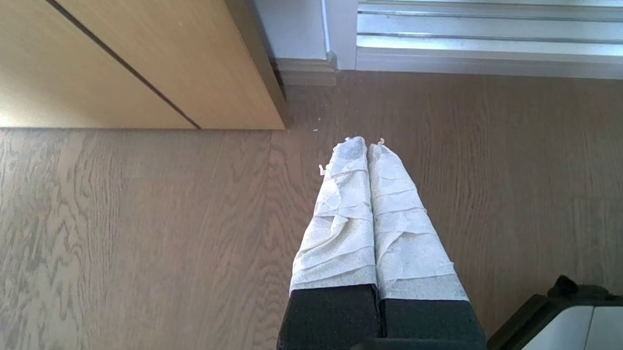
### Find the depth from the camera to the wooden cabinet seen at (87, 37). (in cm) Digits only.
40.9

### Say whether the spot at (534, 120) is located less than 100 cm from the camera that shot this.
yes

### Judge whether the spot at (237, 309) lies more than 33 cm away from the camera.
yes

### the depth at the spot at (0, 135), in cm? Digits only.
73.6

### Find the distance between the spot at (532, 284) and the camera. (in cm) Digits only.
63.7

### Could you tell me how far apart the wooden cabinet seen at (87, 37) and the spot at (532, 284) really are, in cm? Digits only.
71.0

